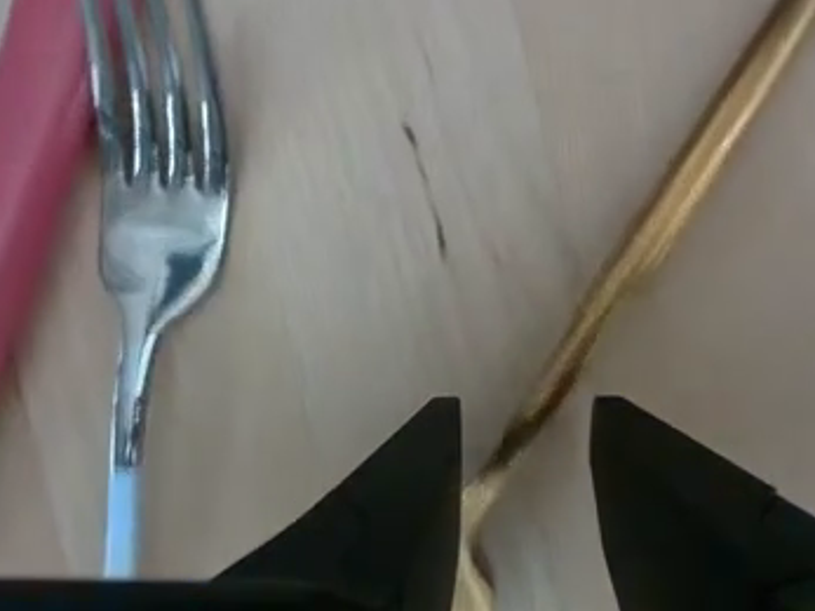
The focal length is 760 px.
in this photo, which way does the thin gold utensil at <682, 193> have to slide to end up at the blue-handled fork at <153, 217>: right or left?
Left
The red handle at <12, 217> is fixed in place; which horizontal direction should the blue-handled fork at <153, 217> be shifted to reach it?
Left
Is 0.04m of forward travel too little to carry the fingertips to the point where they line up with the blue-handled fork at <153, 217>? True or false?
False
